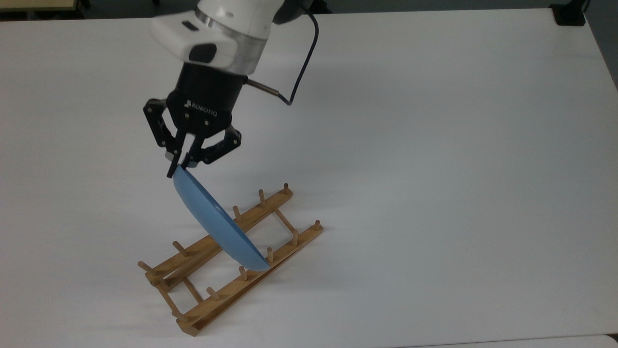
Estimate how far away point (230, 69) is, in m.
0.507
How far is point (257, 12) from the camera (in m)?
0.470
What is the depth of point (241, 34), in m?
0.473
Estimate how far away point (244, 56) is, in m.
0.490
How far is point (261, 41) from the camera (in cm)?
49.6
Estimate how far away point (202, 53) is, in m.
0.458
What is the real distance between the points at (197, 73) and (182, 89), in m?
0.031
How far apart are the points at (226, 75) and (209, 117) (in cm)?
6.6
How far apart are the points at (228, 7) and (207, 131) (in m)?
0.158
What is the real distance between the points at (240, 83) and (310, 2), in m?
0.167
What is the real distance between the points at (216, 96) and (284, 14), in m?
0.164
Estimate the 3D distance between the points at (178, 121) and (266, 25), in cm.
16.7
